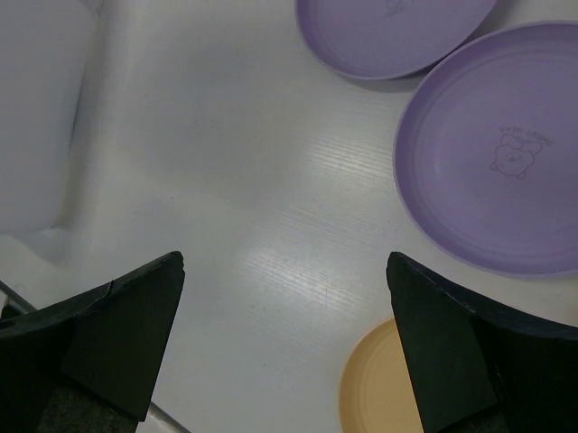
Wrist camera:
(1) Suppose the gripper grabbed at its current spot and missed the cartoon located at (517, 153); from the camera's view, was the miss to the right or left of the cartoon?
Solution: left
(2) Sharing only one half of the picture, right or left, which half would mostly show the cartoon?
Solution: right
